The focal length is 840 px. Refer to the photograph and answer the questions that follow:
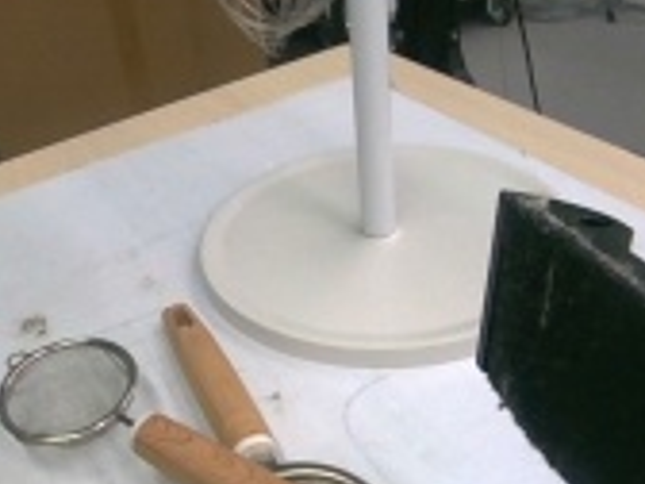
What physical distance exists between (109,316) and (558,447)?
40.0 centimetres

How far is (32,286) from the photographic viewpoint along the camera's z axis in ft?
1.645

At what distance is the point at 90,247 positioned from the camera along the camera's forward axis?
533 mm

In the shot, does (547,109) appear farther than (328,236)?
Yes

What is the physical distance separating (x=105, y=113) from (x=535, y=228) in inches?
81.74

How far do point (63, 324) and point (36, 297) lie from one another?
3.7 cm

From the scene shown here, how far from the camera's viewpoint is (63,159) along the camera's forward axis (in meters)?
0.665

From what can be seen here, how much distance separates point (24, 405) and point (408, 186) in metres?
0.269

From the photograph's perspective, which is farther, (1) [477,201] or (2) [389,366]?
(1) [477,201]

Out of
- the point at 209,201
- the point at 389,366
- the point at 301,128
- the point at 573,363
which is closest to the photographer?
the point at 573,363

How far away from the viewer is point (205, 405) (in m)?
0.388

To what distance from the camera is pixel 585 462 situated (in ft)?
0.303

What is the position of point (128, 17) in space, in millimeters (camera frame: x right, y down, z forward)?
(-470, -550, 1978)

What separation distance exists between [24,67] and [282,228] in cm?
160.7

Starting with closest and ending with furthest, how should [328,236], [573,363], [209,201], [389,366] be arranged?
1. [573,363]
2. [389,366]
3. [328,236]
4. [209,201]

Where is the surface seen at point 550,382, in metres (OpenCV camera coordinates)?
(0.024, 0.015, 0.097)

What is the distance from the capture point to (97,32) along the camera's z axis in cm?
195.7

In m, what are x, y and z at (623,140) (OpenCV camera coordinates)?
(0.632, -0.223, 1.983)

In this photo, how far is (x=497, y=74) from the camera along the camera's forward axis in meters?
2.335

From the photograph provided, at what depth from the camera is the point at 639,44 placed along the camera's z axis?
93.84 inches

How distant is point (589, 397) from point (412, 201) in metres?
0.437

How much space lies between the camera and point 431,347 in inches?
16.47

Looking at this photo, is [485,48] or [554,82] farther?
[485,48]
